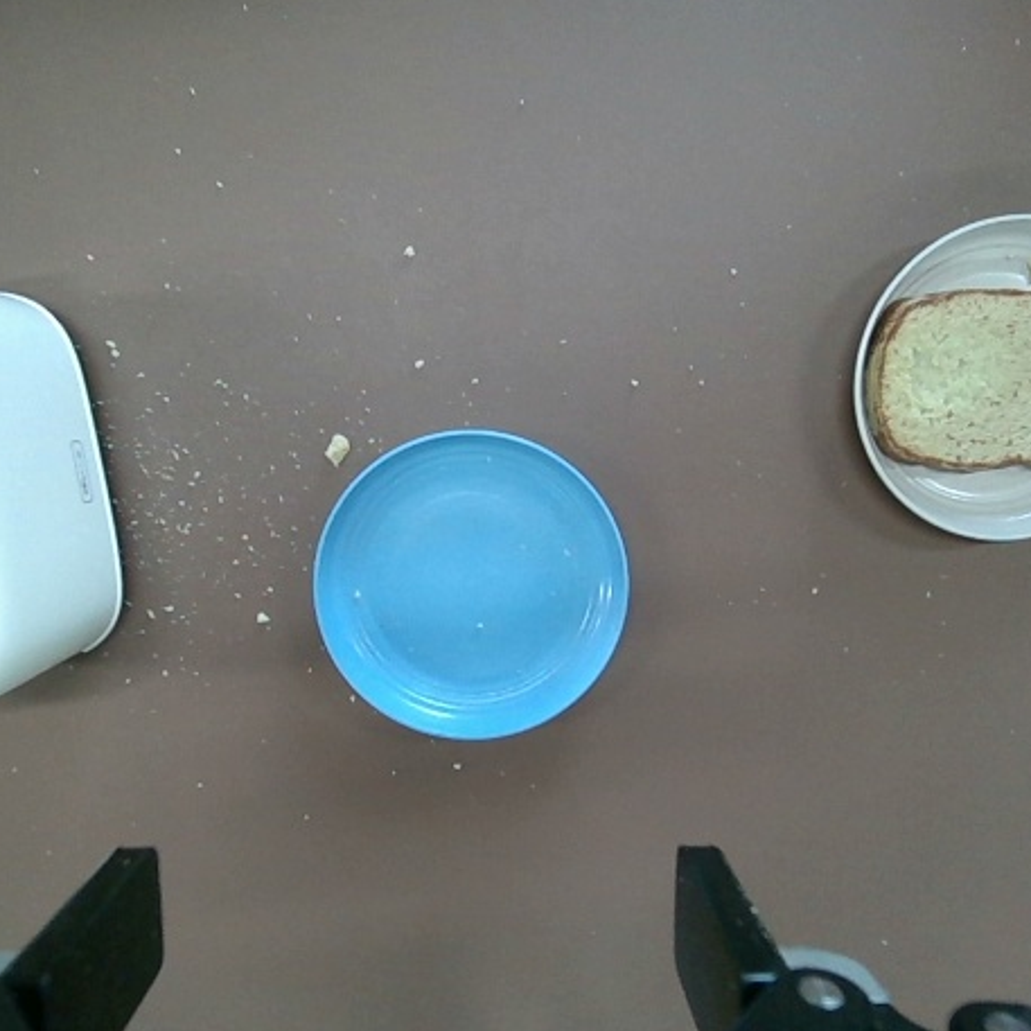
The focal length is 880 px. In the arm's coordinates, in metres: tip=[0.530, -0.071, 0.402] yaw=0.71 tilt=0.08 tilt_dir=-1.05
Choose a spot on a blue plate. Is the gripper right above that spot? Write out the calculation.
Blue plate: pixel (472, 569)
Where the gripper would land: (469, 531)
Error right in the image: about 0.001 m
Error up in the image: about -0.025 m
Image right, in the arm's axes = (cos(yaw), sin(yaw)) = (cos(0.71), sin(0.71)) = (0.758, 0.652)
Image up, in the arm's axes = (-sin(yaw), cos(yaw)) = (-0.652, 0.758)
Move = error right * image right + error up * image up = 0.001 * (0.758, 0.652) + (-0.025) * (-0.652, 0.758) = (0.017, -0.018) m
Target = tip + move = (0.530, -0.071) + (0.017, -0.018) = (0.547, -0.089) m
Distance to move = sqrt(0.017^2 + (-0.018)^2) = 0.025 m
Lined up (within 0.02 m)? 0.025 >= 0.02, so no
